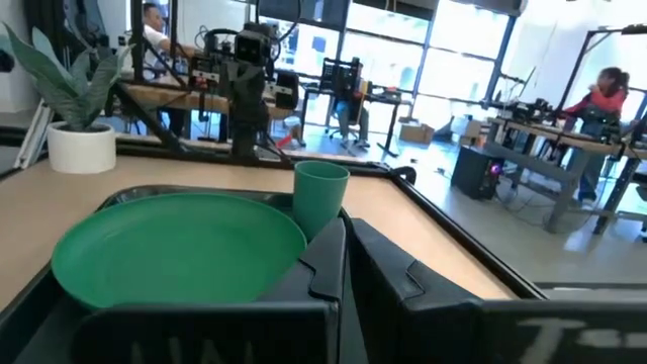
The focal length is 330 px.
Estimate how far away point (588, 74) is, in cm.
372.9
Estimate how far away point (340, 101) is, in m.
4.755
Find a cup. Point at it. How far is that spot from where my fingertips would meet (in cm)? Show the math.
Where the fingertips would meet: pixel (353, 237), depth ≈ 10.9 cm
Cup: pixel (317, 213), depth ≈ 44.1 cm
Ahead = object depth - fingertip depth = 44.1 - 10.9 = 33.2 cm
Right of the fingertips ≈ -1.5 cm
Down from the fingertips ≈ 2.4 cm
Straight-line distance = √(ahead² + right² + down²) = √(33.2² + (-1.5)² + 2.4²) = 33.3 cm
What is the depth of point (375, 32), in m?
4.900
